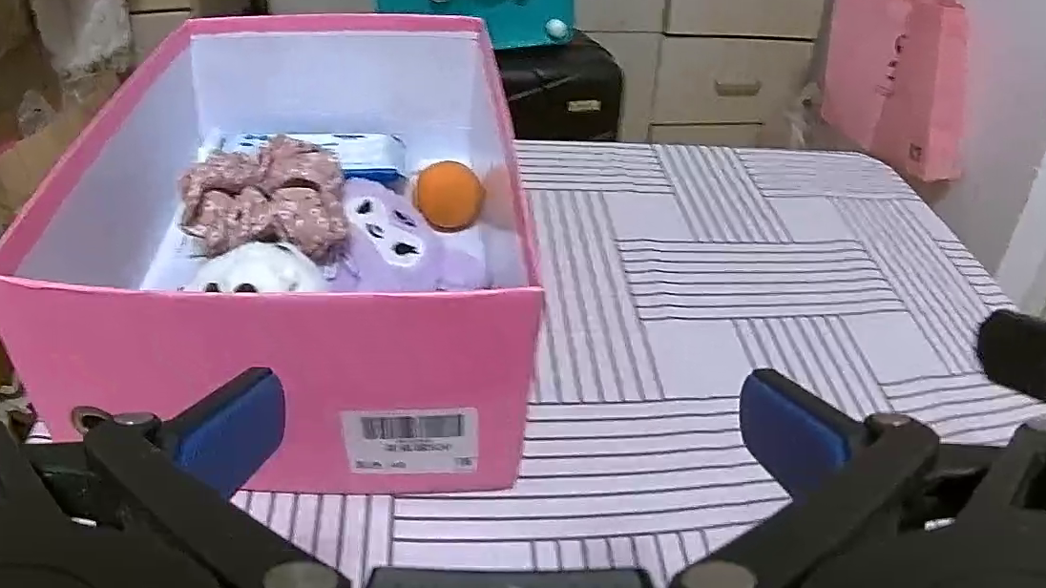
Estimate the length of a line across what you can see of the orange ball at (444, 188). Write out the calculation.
Physical size ≈ 4.5 cm
Edge pixels: (427, 166), (473, 224)
Size in pixels = sqrt((473 - 427)^2 + (224 - 166)^2) = 74 px
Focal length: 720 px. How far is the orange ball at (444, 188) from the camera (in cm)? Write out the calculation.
Depth = focal length * physical size / size in pixels = 720 * 4.5 / 74 = 43.8 cm
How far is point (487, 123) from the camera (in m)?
0.40
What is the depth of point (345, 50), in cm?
46.4
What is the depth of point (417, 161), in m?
0.51
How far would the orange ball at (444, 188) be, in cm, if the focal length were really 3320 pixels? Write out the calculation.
Depth = focal length * physical size / size in pixels = 3320 * 4.5 / 74 = 201.9 cm
